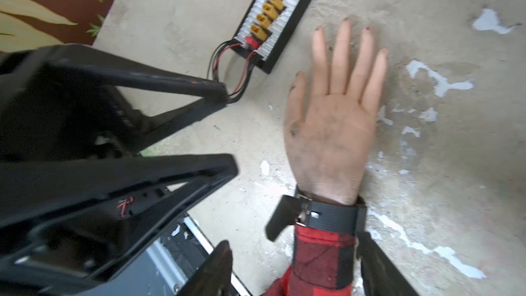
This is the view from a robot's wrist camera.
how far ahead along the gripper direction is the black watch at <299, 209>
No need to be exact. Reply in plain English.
The fingertips would come level with the black watch at <299, 209> after a forward move of 3 inches.

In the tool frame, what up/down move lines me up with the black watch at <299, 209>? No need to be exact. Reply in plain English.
The up/down offset of the black watch at <299, 209> from the tool axis, in the tool frame, is 2 inches down.

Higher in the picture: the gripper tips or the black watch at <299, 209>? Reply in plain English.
The black watch at <299, 209> is higher in the picture.

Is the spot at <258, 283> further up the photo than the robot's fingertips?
No.

